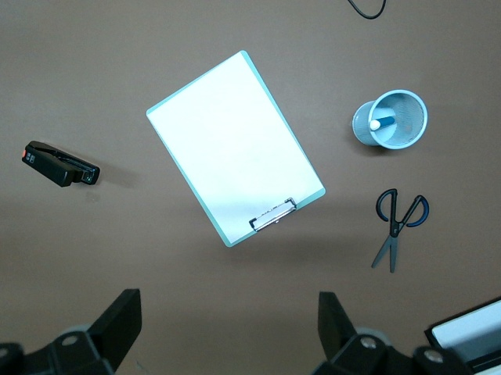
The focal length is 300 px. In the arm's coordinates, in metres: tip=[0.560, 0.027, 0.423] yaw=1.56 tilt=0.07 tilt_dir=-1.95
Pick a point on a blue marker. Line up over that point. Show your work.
Blue marker: at (373, 125)
Spot straight below the gripper: (258, 199)
Error right in the image ≈ 0.177 m
Error up in the image ≈ 0.125 m
Image right, in the arm's axes = (cos(yaw), sin(yaw)) = (cos(1.56), sin(1.56)) = (0.011, 1.000)
Image up, in the arm's axes = (-sin(yaw), cos(yaw)) = (-1.000, 0.011)
Move = error right · image right + error up · image up = 0.177 · (0.011, 1.000) + 0.125 · (-1.000, 0.011) = (-0.123, 0.178) m
New position = tip + move = (0.560, 0.027) + (-0.123, 0.178) = (0.437, 0.205) m
Length of the move = √((-0.123)² + 0.178²) = 0.216 m
Lined up before moving (within 0.02 m)? 0.216 ≥ 0.02, so no
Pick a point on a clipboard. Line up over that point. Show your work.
Clipboard: at (221, 126)
Spot straight below the gripper: (258, 199)
Error right in the image ≈ -0.067 m
Error up in the image ≈ 0.139 m
Image right, in the arm's axes = (cos(yaw), sin(yaw)) = (cos(1.56), sin(1.56)) = (0.011, 1.000)
Image up, in the arm's axes = (-sin(yaw), cos(yaw)) = (-1.000, 0.011)
Move = error right · image right + error up · image up = -0.067 · (0.011, 1.000) + 0.139 · (-1.000, 0.011) = (-0.140, -0.065) m
New position = tip + move = (0.560, 0.027) + (-0.140, -0.065) = (0.420, -0.038) m
Length of the move = √((-0.140)² + (-0.065)²) = 0.154 m
Lined up before moving (within 0.02 m)? 0.154 ≥ 0.02, so no
